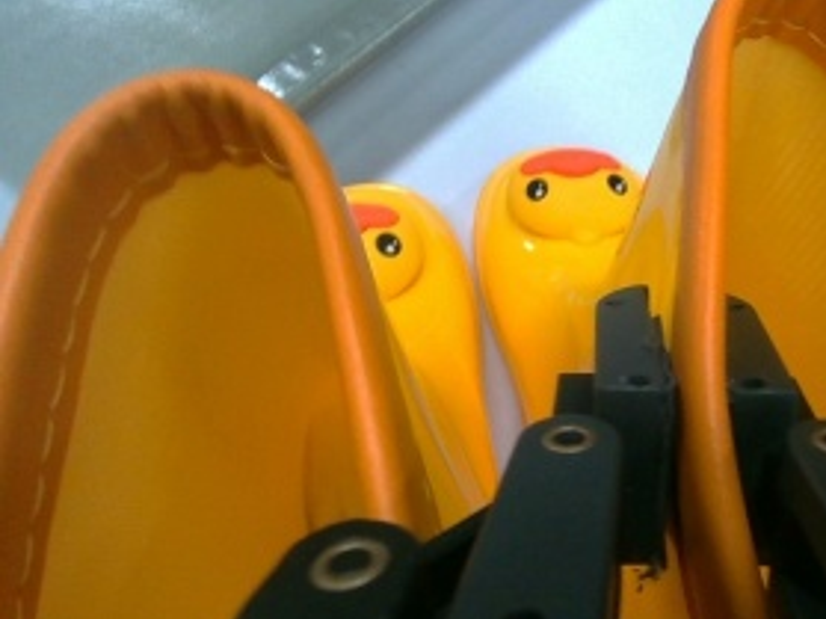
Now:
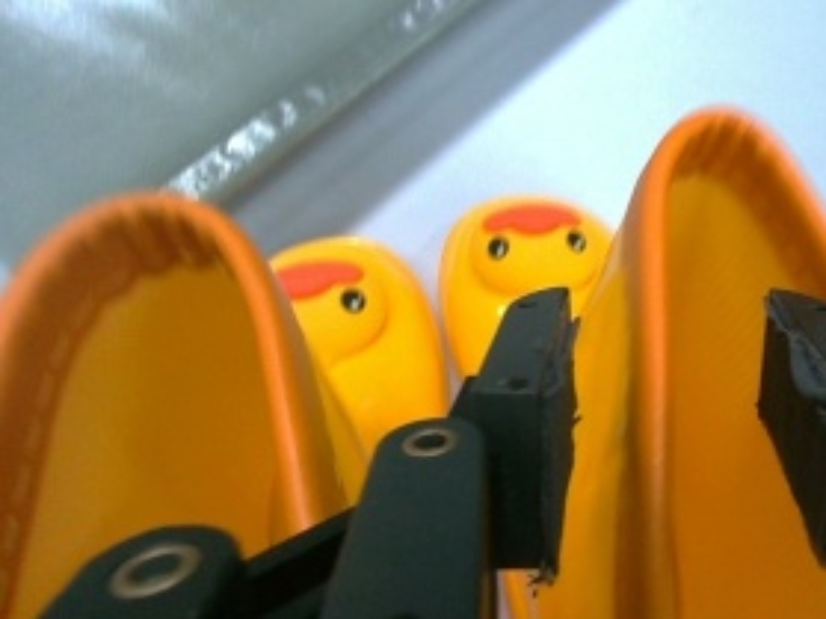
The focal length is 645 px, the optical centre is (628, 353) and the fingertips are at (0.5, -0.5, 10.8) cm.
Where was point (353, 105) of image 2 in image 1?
[384, 48]
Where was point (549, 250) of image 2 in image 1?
[590, 191]
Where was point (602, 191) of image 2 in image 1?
[639, 140]
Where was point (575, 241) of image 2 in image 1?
[616, 183]
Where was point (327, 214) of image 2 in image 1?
[358, 160]
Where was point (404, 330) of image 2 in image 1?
[439, 277]
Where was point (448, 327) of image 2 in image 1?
[483, 277]
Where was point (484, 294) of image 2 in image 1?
[523, 238]
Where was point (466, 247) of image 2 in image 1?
[503, 191]
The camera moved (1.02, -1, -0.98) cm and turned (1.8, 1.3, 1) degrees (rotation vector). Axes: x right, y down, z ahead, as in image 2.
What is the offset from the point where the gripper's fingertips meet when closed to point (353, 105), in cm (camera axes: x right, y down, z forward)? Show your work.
Same point in image 1: (384, 48)
Lens distortion: small
Without the rotation = (384, 48) rotated by (-1.8, -1.3, -1) degrees = (366, 74)
Parallax in y = 74 - 105 = -31 px
Pixels from centre = 74 - 353 = -279 px
Depth = (focal length * move down - pixels from centre * move ahead) / parallax = (645 * (-1) - (-279) * (-0.98)) / (-31) = (-645 - 273.42) / (-31) = -918.42 / (-31) = 29.6 cm
Right of the camera = (x - centre x) * depth / focal length = (353 - 628) * 29.6 / 645 = -12.6 cm
Down from the camera = (y - centre y) * depth / focal length = (105 - 353) * 29.6 / 645 = -11.4 cm
Offset = (right, down, depth) - fingertips = (-12.6, -11.4, 29.6) - (0.5, -0.5, 10.8) = (-13.1, -10.9, 18.8) cm
If I closed now, would that point be between the fingertips? no
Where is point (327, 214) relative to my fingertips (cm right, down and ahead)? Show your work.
Same point in image 1: (358, 160)
Lens distortion: small
Without the rotation = (358, 160) rotated by (-1.8, -1.3, -1) degrees = (340, 185)
Parallax in y = 185 - 214 = -29 px
Pixels from centre = 185 - 353 = -168 px
Depth = (focal length * move down - pixels from centre * move ahead) / parallax = (645 * (-1) - (-168) * (-0.98)) / (-29) = (-645 - 164.64) / (-29) = -809.64 / (-29) = 27.9 cm
Right of the camera = (x - centre x) * depth / focal length = (327 - 628) * 27.9 / 645 = -13.0 cm
Down from the camera = (y - centre y) * depth / focal length = (214 - 353) * 27.9 / 645 = -6.0 cm
Offset = (right, down, depth) - fingertips = (-13.0, -6.0, 27.9) - (0.5, -0.5, 10.8) = (-13.5, -5.5, 17.1) cm
If I closed now, would that point be between the fingertips? no
